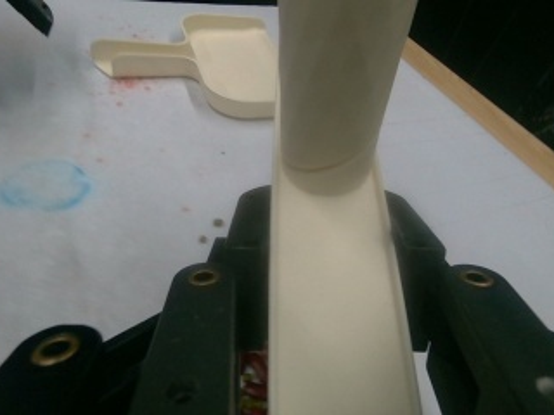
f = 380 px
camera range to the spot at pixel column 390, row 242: 84 millimeters
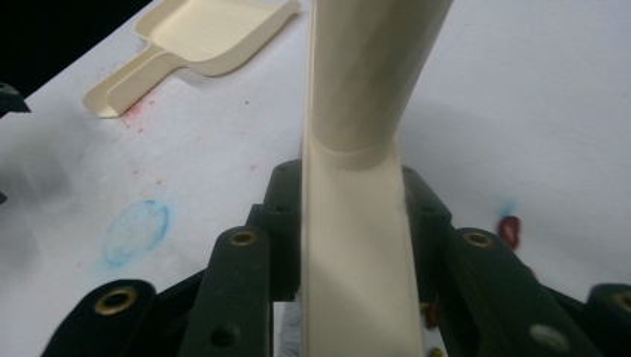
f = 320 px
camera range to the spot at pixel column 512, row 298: 55 millimeters
